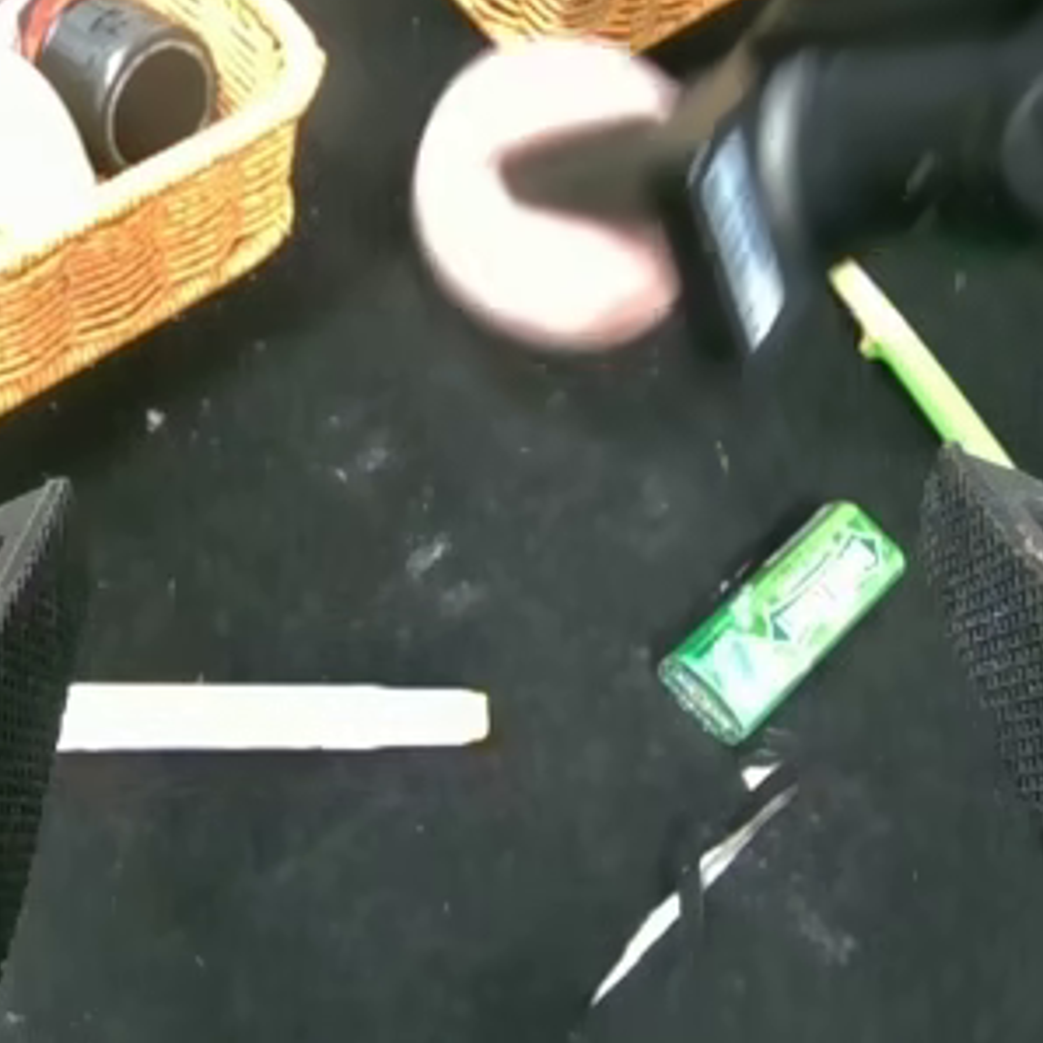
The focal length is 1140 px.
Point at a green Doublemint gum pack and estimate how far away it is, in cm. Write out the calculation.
Position in the image: (785, 617)
Edge pixels: (746, 581), (820, 655)
Apparent size = sqrt((820 - 746)**2 + (655 - 581)**2) = 105 px
Actual size ~ 3.0 cm
Distance = focal length * actual size / apparent size = 1140 * 3.0 / 105 = 32.6 cm
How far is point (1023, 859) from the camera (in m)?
0.328
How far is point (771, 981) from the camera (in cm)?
30.1
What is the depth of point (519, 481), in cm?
34.8
